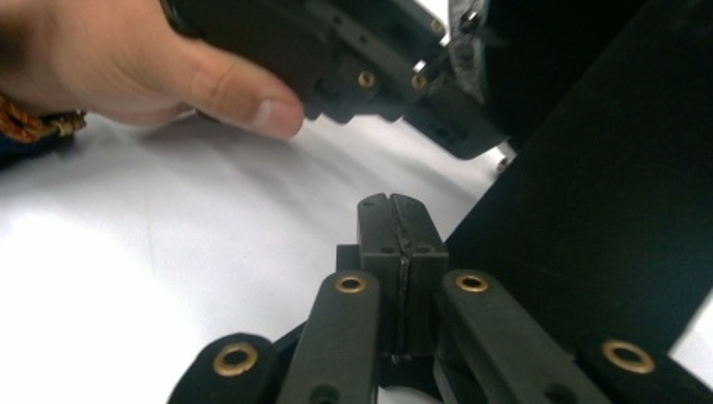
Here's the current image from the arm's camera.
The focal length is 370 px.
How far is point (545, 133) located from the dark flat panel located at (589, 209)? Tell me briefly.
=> Around 0.019 metres, point to point.
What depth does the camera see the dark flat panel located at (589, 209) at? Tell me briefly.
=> It's about 0.078 metres away.
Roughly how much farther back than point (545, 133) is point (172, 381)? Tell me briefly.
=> Something like 0.039 metres.
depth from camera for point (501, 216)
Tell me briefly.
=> Approximately 0.084 metres.
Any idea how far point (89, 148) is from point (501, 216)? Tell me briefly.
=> Straight line: 0.200 metres.
